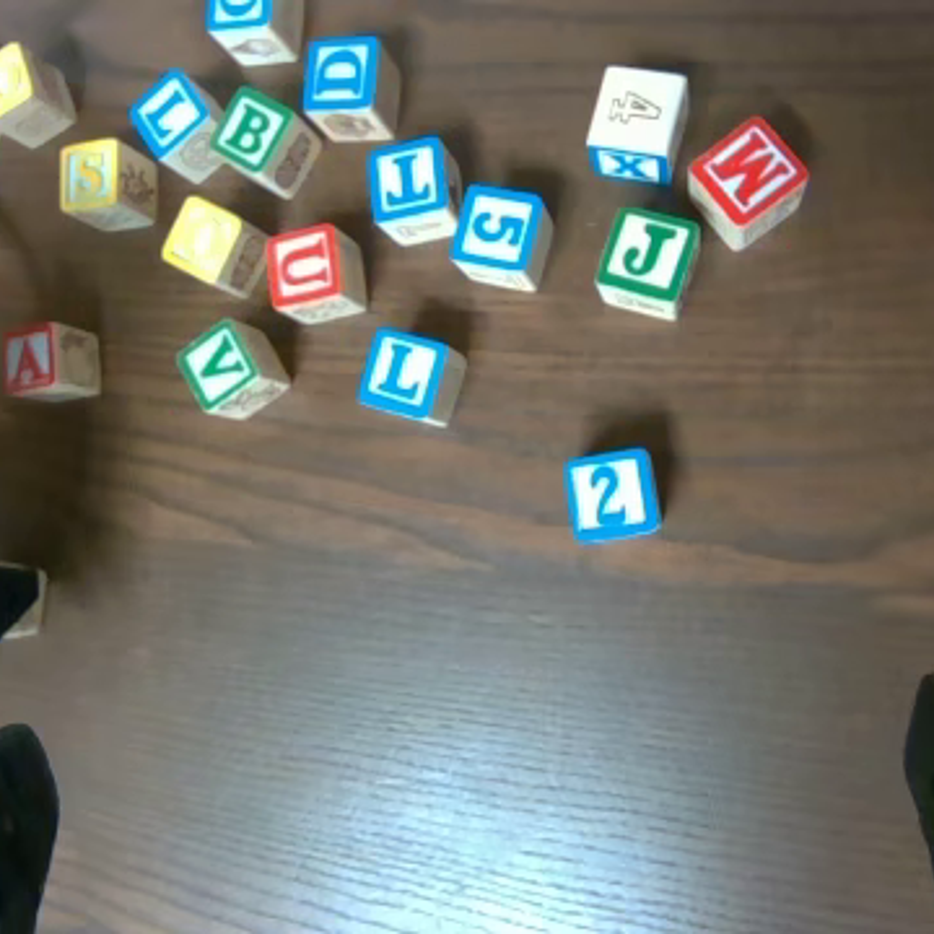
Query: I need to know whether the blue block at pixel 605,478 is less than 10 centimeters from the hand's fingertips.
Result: nope
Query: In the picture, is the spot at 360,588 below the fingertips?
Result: nope
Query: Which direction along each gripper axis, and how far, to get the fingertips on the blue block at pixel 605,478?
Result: right by 5.4 centimeters, down by 5.8 centimeters, forward by 19.9 centimeters
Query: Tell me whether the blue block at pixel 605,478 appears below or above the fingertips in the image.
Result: above
